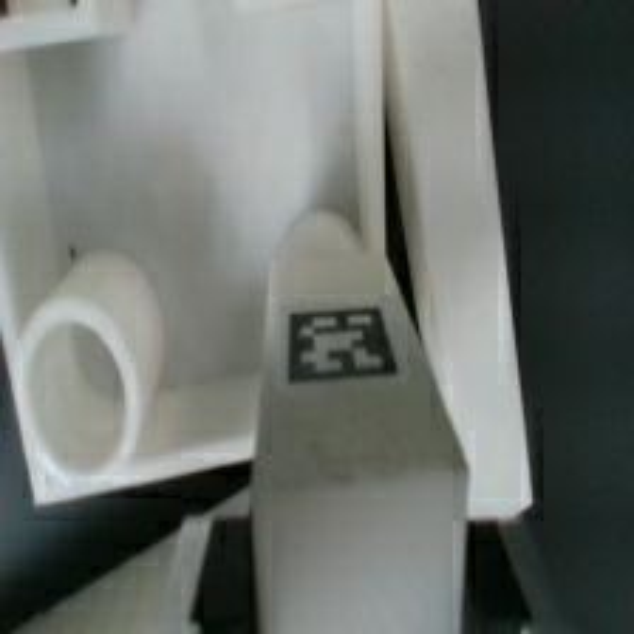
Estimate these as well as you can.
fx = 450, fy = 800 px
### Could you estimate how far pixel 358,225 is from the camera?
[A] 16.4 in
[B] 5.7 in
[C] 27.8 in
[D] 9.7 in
[B]

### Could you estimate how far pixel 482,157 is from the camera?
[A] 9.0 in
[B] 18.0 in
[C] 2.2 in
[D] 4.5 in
[D]

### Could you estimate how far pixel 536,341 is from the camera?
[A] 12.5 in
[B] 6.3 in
[B]

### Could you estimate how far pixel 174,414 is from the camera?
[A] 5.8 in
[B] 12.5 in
[A]

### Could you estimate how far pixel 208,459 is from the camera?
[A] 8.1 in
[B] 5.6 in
[B]

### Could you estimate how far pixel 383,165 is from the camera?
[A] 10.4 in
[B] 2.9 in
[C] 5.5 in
[C]

